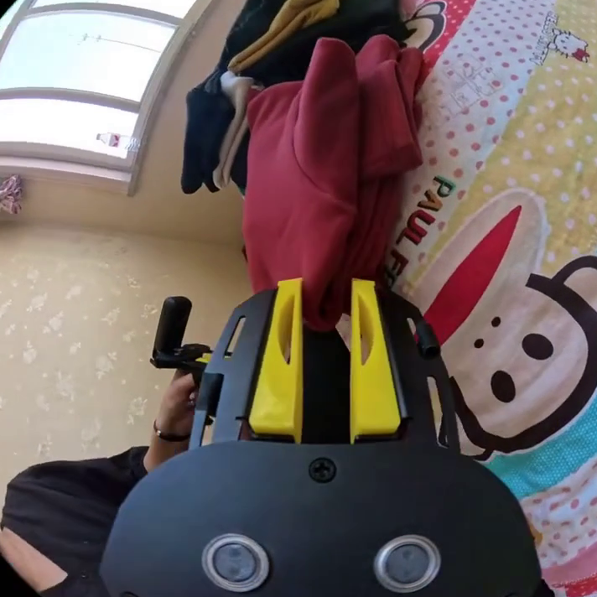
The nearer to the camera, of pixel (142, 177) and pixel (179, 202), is pixel (142, 177).
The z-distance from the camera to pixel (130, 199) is 114 cm.
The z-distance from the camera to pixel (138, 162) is 101 cm.
